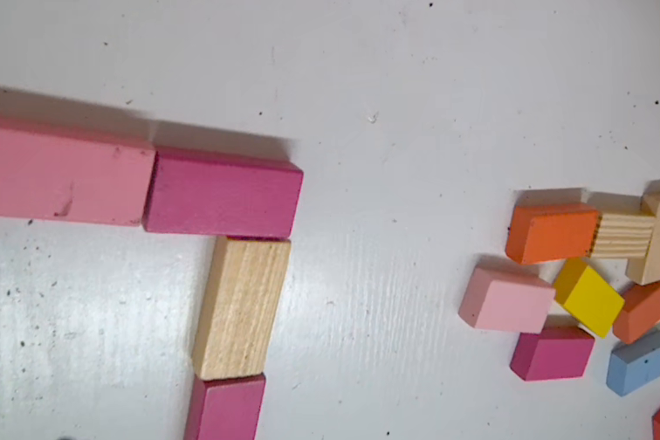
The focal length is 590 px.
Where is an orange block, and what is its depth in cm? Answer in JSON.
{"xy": [551, 232], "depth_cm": 34.3}
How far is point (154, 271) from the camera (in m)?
0.239
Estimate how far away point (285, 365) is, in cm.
28.5
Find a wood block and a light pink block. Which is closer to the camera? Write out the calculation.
Wood block: pixel (249, 264), depth ≈ 24.6 cm
Light pink block: pixel (505, 301), depth ≈ 33.7 cm
Compare the depths: 24.6 < 33.7
Answer: wood block
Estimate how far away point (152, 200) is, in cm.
21.6
